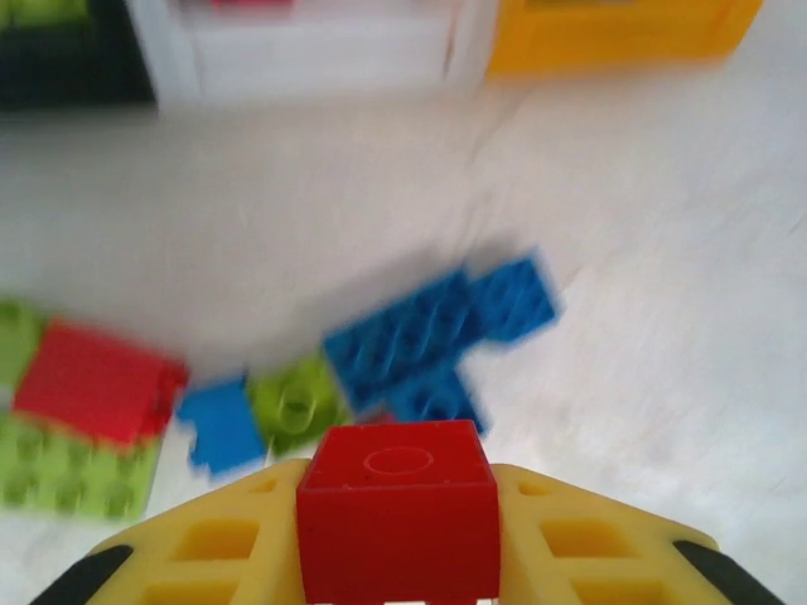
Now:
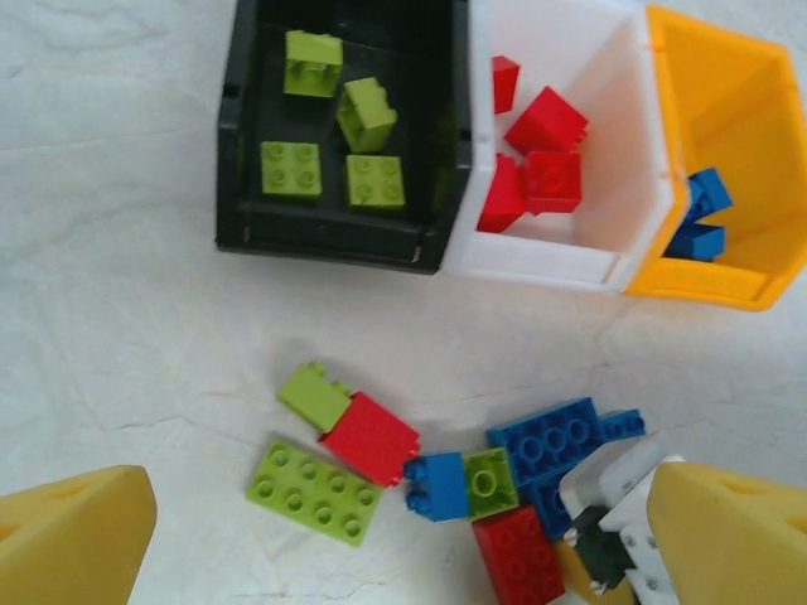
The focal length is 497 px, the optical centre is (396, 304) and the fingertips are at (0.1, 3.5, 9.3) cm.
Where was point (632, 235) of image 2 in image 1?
out of view
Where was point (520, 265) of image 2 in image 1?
[290, 67]
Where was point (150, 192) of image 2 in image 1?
out of view
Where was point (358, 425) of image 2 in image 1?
[65, 371]
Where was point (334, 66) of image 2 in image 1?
out of view
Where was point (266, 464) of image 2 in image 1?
out of view
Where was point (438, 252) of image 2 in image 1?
[130, 71]
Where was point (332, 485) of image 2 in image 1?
[72, 455]
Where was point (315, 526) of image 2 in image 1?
[63, 511]
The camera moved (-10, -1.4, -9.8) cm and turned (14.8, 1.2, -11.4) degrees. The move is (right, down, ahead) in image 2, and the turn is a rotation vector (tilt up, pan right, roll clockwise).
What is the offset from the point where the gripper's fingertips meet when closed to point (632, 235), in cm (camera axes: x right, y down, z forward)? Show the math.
Match in image 1: out of view, so can't triangulate
Depth ~ 28.9 cm
Right of the camera ~ 13.9 cm
Down from the camera ~ -4.1 cm
Offset = (right, down, depth) - fingertips = (13.9, -4.1, 28.9) - (0.1, 3.5, 9.3) = (13.8, -7.6, 19.6) cm
Between the fingers? no
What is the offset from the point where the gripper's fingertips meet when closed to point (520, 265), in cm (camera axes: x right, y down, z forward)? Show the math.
Match in image 1: (290, 67)
Lens distortion: small
Without the rotation = (290, 67) rotated by (-14.8, -1.2, 11.4) degrees = (322, 193)
Disparity in x = 322 - 520 = -198 px
Pixels from centre = 322 - 396 = -74 px
Depth = (focal length * move right - pixels from centre * move ahead) / disparity = (497 * (-10) - (-74) * (-9.8)) / (-198) = (-4970 - 725.2) / (-198) = -5695.2 / (-198) = 28.8 cm
Right of the camera = (x - centre x) * depth / focal length = (520 - 396) * 28.8 / 497 = 7.2 cm
Down from the camera = (y - centre y) * depth / focal length = (265 - 304) * 28.8 / 497 = -2.3 cm
Offset = (right, down, depth) - fingertips = (7.2, -2.3, 28.8) - (0.1, 3.5, 9.3) = (7.1, -5.8, 19.5) cm
Between the fingers? no
